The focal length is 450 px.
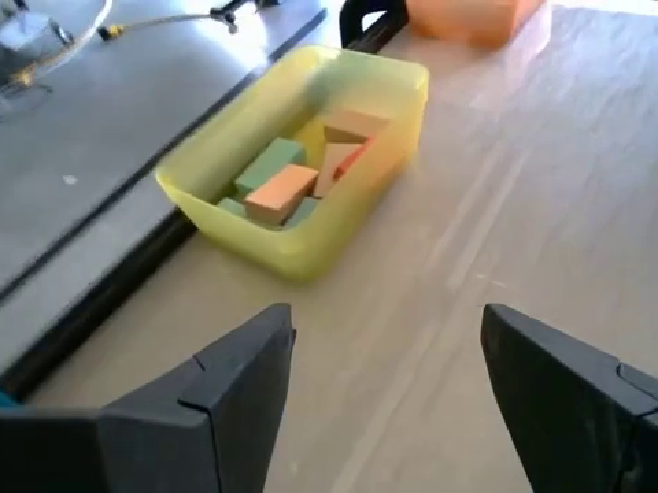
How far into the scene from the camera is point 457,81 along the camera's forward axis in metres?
0.428

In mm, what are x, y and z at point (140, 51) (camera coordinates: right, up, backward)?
(-1035, 1073, -2448)

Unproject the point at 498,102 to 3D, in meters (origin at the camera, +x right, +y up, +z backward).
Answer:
(0.153, 0.131, -0.399)

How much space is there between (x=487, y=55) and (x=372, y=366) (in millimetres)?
348

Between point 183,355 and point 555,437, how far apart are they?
10.17 inches

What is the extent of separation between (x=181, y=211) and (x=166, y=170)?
1.89 inches

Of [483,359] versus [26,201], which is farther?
[26,201]

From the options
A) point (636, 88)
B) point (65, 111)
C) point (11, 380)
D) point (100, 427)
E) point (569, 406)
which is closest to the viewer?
point (100, 427)

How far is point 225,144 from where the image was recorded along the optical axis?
0.346 m

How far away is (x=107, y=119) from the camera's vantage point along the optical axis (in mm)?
2079

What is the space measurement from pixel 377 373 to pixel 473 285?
0.086 metres

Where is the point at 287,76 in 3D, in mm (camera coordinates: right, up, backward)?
(-35, 145, -378)

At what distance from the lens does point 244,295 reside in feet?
1.026

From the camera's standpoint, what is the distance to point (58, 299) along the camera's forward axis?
1448 millimetres

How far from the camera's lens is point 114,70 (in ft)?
7.748

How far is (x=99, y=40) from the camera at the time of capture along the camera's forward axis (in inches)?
102.68

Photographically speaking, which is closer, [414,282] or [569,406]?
[569,406]

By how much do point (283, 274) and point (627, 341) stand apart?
0.700ft

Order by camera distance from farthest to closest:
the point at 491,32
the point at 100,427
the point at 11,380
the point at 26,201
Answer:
the point at 26,201, the point at 491,32, the point at 11,380, the point at 100,427

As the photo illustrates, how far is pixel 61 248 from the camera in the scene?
1593mm

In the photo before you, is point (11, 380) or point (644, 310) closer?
point (644, 310)

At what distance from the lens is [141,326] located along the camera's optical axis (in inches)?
12.20

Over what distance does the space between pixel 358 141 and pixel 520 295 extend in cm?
18.0
